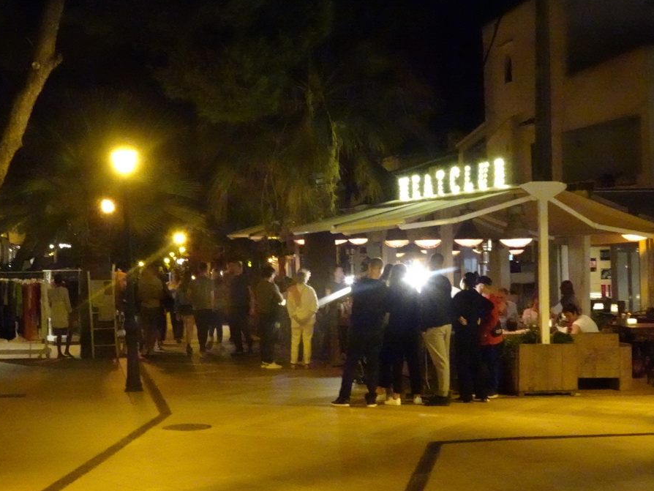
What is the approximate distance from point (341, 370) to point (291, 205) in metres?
5.57

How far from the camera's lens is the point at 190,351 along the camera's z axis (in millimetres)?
20103

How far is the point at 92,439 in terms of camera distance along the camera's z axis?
1087cm

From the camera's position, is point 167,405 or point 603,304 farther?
point 603,304

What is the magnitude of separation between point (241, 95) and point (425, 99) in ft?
15.2

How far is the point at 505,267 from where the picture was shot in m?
26.9

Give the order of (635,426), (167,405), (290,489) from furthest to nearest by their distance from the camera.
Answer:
(167,405)
(635,426)
(290,489)

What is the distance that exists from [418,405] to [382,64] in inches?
401

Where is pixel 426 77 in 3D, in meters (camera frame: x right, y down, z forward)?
(2.33, -3.96, 24.46)

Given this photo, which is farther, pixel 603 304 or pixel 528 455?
pixel 603 304

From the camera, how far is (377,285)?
12.5 meters

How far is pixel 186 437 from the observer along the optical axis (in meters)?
10.8

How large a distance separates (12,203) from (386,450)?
1346cm

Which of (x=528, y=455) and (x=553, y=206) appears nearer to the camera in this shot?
(x=528, y=455)

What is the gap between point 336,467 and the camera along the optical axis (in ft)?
30.5

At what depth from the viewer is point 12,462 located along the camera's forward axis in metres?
9.75

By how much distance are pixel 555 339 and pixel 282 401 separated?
363 centimetres

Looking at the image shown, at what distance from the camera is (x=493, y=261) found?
2647cm

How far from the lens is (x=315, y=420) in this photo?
38.8 feet

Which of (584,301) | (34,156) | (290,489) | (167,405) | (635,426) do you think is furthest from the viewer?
(34,156)

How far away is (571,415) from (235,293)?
30.1 feet

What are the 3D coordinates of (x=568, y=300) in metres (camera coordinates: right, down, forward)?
(4.09, 0.93, 17.60)

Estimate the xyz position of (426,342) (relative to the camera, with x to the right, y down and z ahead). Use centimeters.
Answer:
(122, 119, 1270)
